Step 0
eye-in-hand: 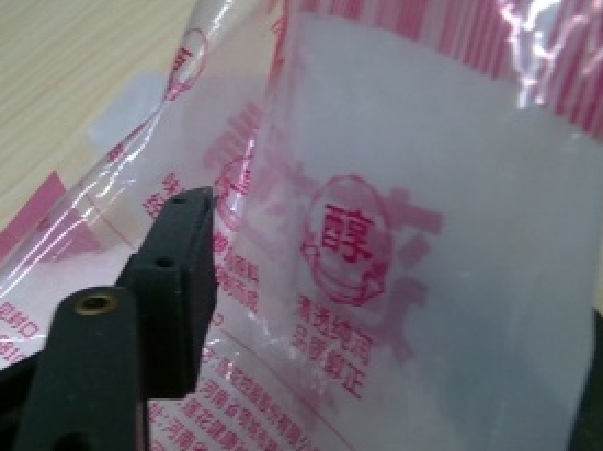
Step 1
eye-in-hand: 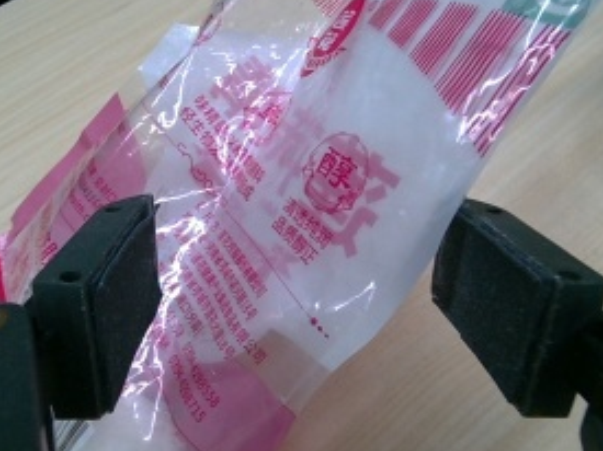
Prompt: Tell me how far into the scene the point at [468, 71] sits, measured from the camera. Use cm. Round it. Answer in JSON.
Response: {"value_cm": 9}

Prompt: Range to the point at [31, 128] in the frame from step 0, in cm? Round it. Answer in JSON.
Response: {"value_cm": 21}

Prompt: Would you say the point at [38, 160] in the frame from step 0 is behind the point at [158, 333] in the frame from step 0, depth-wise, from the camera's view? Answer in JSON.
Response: {"value": true}

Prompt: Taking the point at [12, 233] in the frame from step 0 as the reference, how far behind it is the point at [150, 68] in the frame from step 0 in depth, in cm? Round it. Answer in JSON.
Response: {"value_cm": 3}

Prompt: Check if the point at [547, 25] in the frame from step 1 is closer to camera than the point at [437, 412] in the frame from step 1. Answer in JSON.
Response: {"value": true}

